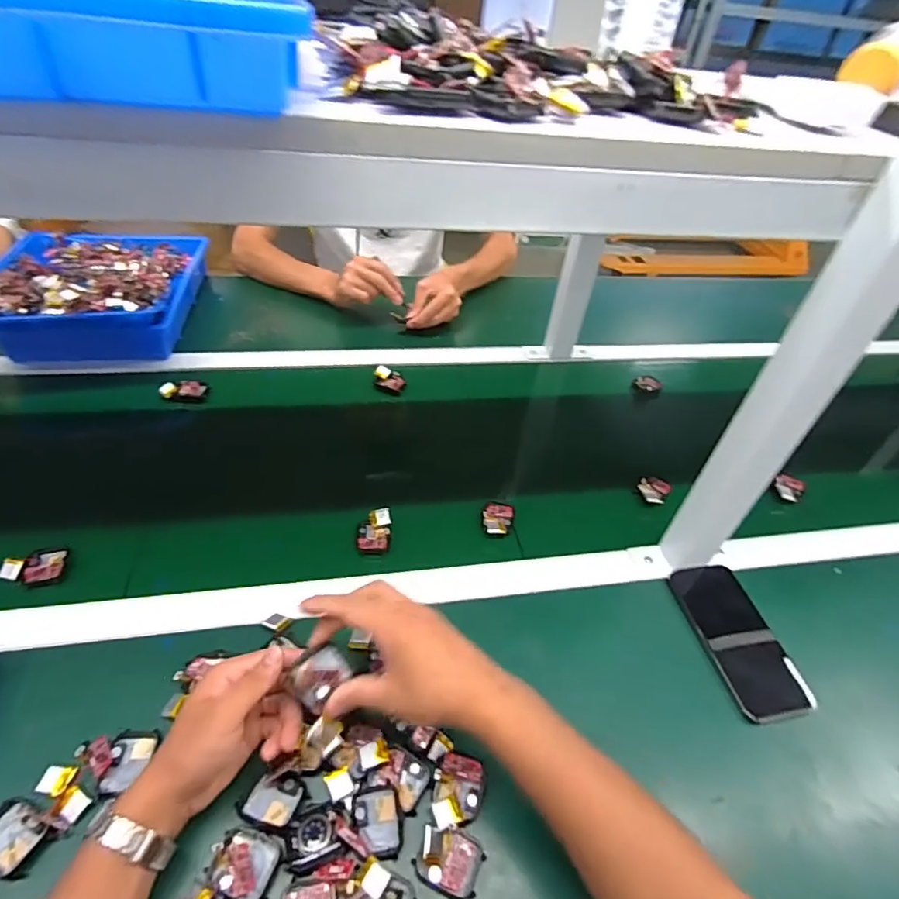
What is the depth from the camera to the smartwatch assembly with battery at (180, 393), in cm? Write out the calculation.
Edges: (158, 391), (209, 391)
True size across the line of sight ≈ 7.5 cm
Apparent size = 209 − 158 = 51 px
Focal length ≈ 520 px
Depth = focal length × true size ÷ apparent size = 520 × 7.5 ÷ 51 = 76.5 cm
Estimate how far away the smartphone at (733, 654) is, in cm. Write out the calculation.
Edges: (695, 568), (786, 718)
True size across the line of sight ≈ 18.1 cm
Apparent size = √((786 − 695)² + (718 − 568)²) = 175 px
Depth = focal length × true size ÷ apparent size = 520 × 18.1 ÷ 175 = 53.8 cm
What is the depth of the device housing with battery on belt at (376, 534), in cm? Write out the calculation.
Edges: (374, 509), (374, 554)
True size across the line of sight ≈ 5.2 cm
Apparent size = 554 − 509 = 45 px
Depth = focal length × true size ÷ apparent size = 520 × 5.2 ÷ 45 = 60.1 cm
